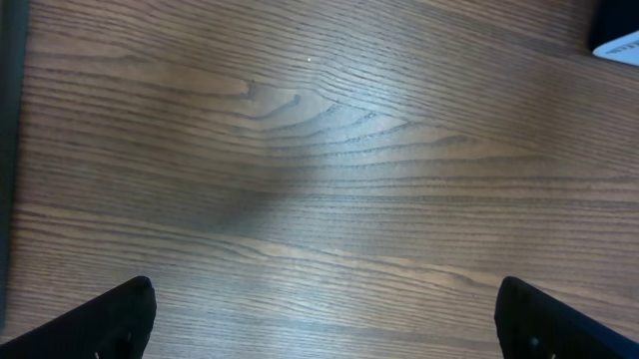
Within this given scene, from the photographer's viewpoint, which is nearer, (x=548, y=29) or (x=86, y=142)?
(x=86, y=142)

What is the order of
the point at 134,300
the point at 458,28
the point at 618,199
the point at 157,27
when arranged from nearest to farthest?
the point at 134,300 → the point at 157,27 → the point at 458,28 → the point at 618,199

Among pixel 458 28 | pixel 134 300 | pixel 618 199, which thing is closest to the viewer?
pixel 134 300

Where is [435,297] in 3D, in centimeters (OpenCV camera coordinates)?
(10.9, 11.1, 30.6)

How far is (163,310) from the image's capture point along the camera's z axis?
270 millimetres

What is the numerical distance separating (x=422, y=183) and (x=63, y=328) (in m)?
0.26

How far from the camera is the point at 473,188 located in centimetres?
28.8

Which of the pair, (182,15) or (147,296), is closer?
(147,296)

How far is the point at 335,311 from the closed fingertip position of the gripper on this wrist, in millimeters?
217

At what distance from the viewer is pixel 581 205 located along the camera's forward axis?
30.8cm

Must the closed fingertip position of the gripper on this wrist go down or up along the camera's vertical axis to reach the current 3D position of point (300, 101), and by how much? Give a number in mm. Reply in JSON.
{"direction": "up", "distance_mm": 95}

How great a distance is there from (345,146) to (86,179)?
0.20 m

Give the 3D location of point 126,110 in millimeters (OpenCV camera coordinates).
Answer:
(-141, -51, 234)

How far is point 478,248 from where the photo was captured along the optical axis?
0.990 feet

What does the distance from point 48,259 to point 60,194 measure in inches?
2.12

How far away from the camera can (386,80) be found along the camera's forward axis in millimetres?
257

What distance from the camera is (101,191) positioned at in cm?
24.3

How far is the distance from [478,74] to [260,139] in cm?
18.7

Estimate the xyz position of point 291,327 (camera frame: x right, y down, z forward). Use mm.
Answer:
(-27, 132, 291)

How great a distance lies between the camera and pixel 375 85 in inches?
10.11

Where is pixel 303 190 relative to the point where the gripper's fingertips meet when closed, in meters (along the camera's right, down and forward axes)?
(-0.013, -0.025, 0.171)

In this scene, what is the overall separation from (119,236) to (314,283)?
16.2 cm

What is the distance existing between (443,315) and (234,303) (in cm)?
19.8

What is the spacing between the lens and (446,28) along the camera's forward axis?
0.838 ft

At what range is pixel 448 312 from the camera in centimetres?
31.2

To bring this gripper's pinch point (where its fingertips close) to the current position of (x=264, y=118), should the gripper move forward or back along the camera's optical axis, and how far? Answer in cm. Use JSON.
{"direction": "forward", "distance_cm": 15.5}
